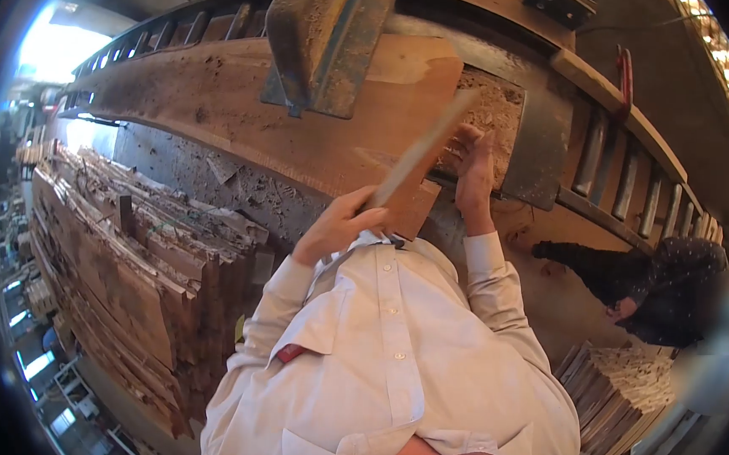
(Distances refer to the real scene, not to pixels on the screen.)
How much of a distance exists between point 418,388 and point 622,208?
823 millimetres

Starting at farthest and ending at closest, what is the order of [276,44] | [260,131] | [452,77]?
[260,131] > [452,77] > [276,44]

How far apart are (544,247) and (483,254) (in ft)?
3.973

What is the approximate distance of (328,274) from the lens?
17.31 inches

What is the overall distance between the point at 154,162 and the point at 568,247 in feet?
10.214

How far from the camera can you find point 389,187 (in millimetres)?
388

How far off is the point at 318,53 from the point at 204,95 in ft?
1.352

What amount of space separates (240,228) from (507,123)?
1.389 m

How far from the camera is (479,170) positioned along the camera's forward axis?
35.2 centimetres

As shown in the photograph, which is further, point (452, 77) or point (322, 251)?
point (452, 77)

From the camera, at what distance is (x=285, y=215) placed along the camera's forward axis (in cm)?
154.8

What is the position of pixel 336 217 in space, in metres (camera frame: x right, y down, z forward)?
(-0.041, -0.014, 0.382)

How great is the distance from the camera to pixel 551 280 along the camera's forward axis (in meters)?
1.401

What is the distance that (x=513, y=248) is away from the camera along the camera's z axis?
1.426 meters

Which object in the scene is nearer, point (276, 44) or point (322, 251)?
point (276, 44)

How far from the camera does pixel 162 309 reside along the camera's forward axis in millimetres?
566

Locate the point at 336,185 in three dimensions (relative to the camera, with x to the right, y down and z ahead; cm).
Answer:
(-5.7, -8.7, 52.6)

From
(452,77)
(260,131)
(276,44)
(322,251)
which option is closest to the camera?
(276,44)

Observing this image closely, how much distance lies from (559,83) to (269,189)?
1561mm

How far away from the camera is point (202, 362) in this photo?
0.828 m

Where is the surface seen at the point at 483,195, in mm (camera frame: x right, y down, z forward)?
(182, -50, 366)

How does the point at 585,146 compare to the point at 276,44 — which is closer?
the point at 276,44

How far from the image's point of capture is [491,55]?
0.468 meters
